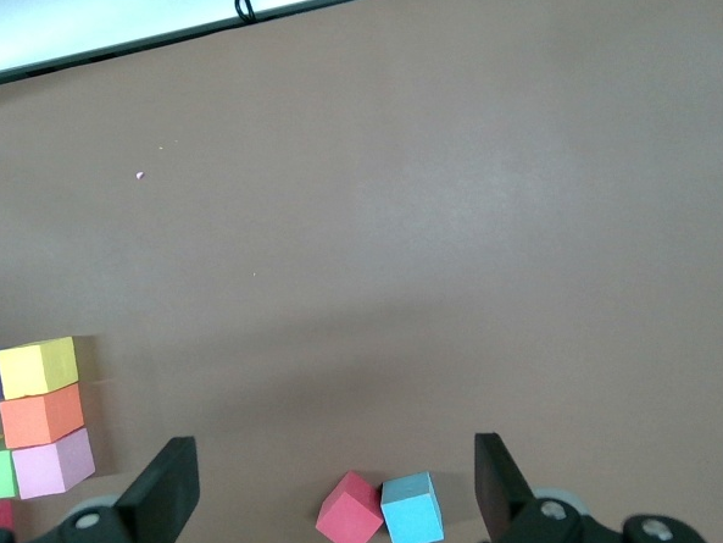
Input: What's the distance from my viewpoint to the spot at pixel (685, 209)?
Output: 573 millimetres.
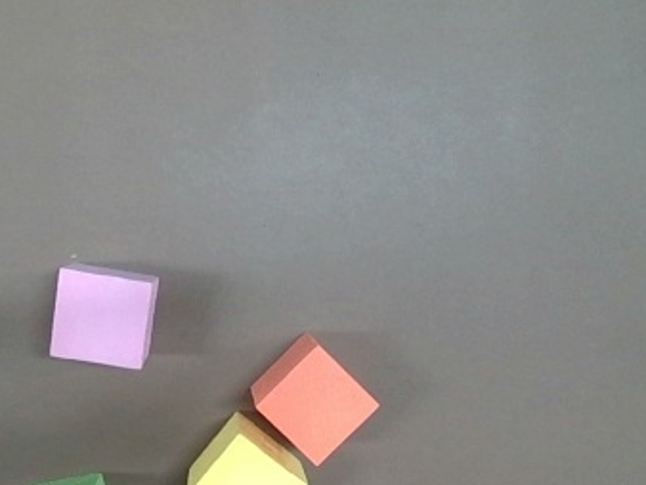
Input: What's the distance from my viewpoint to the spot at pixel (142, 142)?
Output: 527 millimetres.
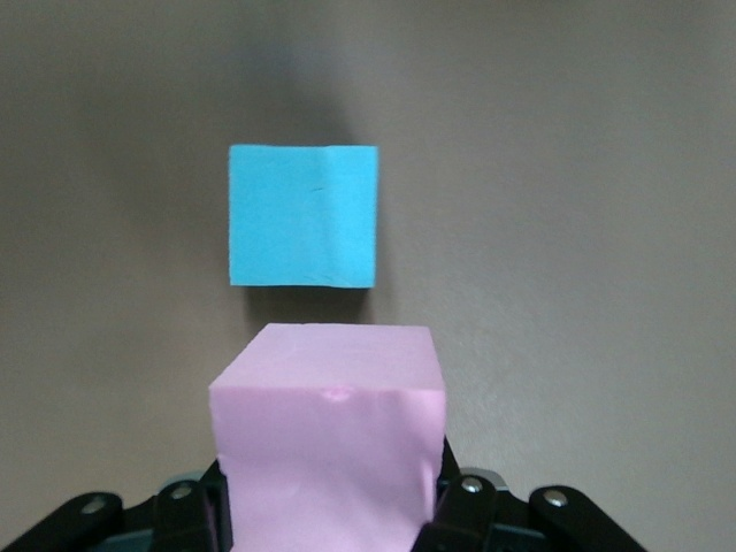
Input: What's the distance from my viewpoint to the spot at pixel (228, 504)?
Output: 120 millimetres.
